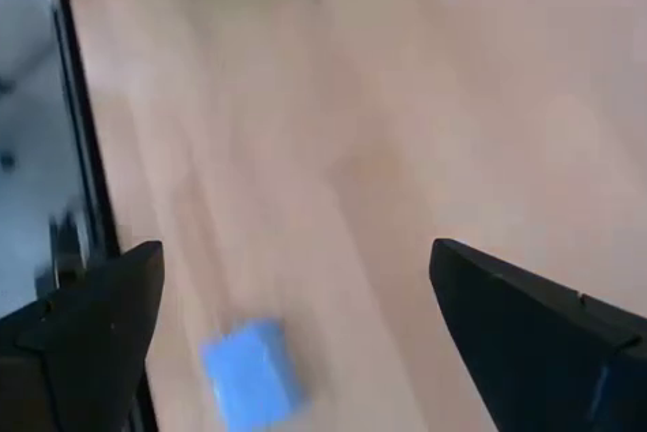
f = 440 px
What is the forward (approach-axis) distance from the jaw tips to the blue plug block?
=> 11.5 cm.
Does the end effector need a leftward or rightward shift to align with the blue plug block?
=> Left.
